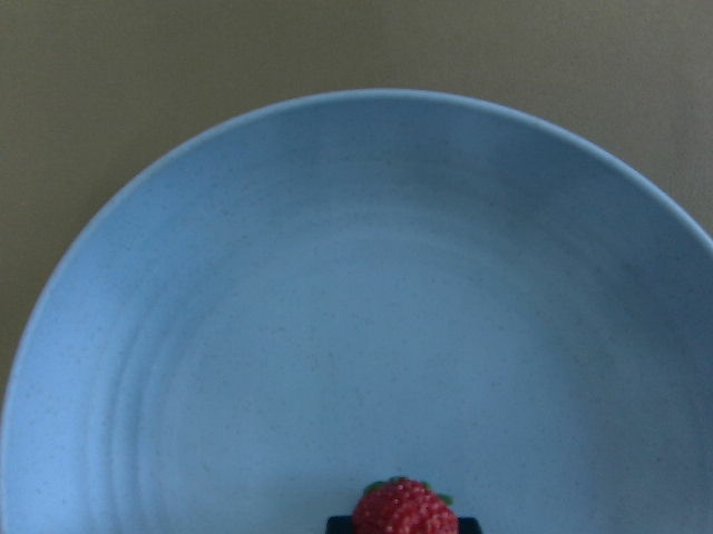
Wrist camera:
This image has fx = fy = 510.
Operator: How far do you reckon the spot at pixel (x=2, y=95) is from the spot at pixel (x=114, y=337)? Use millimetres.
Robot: 109 mm
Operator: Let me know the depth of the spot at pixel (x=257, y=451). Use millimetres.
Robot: 169 mm
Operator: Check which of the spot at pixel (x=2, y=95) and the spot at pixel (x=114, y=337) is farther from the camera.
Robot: the spot at pixel (x=2, y=95)
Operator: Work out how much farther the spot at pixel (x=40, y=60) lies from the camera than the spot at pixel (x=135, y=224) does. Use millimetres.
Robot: 37 mm
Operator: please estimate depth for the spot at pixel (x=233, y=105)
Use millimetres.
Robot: 179 mm
